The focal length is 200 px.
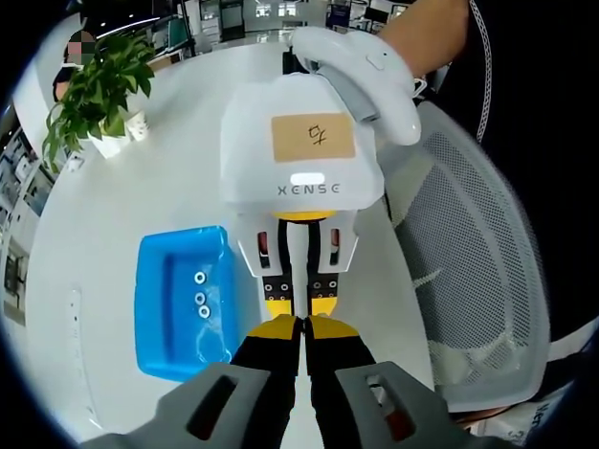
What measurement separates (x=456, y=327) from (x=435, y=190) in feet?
0.658

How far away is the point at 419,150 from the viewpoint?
0.263m

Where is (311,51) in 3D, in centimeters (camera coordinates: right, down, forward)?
(0.4, -6.2, 5.2)

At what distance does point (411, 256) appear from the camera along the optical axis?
27.7cm

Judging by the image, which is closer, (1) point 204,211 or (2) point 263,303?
(2) point 263,303

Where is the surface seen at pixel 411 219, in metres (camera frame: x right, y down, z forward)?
(0.177, -0.008, 0.285)

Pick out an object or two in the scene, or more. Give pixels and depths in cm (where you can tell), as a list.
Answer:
- container [155, 321]: 18.1 cm
- white mesh chair [489, 282]

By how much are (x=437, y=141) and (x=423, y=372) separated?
0.324 meters

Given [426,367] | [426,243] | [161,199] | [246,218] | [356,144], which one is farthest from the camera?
[161,199]

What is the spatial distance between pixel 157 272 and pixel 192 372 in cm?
13.8

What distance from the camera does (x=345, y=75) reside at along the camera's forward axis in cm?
5.5

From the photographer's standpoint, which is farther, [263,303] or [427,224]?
[427,224]

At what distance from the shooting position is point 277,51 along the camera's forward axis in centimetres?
82.0

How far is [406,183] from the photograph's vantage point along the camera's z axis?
29.4 cm

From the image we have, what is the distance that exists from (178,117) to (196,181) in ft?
0.992

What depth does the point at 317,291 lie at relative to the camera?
14.9 centimetres

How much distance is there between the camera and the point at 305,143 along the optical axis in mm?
58

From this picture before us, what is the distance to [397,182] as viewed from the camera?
30.7 centimetres
